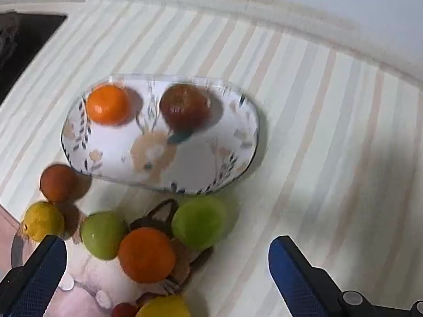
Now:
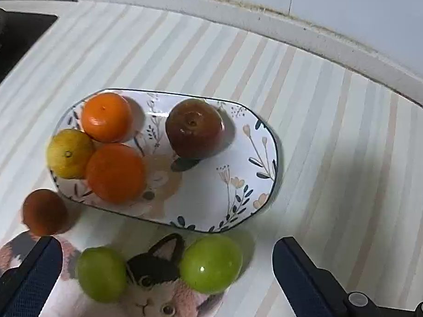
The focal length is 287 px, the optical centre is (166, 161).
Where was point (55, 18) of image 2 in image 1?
[65, 17]
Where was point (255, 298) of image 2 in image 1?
[241, 256]
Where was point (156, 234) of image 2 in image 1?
[154, 199]
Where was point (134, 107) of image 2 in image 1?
[132, 94]
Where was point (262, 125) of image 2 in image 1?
[245, 102]
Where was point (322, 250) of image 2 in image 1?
[304, 213]
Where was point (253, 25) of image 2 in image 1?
[242, 13]
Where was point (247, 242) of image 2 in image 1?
[233, 204]
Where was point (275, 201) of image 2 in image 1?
[259, 167]
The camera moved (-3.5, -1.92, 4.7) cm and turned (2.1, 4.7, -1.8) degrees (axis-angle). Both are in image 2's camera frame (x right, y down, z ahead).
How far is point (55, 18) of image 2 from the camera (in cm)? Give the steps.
Same point in image 1: (65, 17)
Lens distortion: too large to triangulate
Estimated depth: about 51.3 cm
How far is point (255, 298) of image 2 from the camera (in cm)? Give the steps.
Same point in image 1: (241, 256)
Lens distortion: too large to triangulate
Estimated depth: about 26.3 cm
